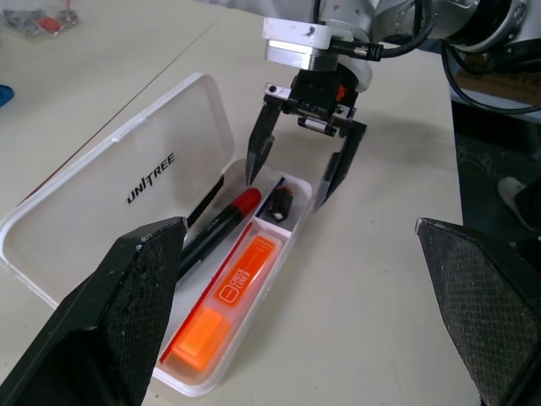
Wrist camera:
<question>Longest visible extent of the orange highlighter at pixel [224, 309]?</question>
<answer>It's about 11.5 cm long.</answer>
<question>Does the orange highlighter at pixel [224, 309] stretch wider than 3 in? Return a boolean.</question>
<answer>False</answer>
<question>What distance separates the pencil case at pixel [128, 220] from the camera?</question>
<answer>About 22.8 cm from the camera.</answer>
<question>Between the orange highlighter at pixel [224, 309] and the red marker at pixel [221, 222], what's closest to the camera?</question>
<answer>It's the orange highlighter.</answer>
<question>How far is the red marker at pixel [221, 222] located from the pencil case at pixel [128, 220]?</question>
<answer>My estimate is 7.6 cm.</answer>
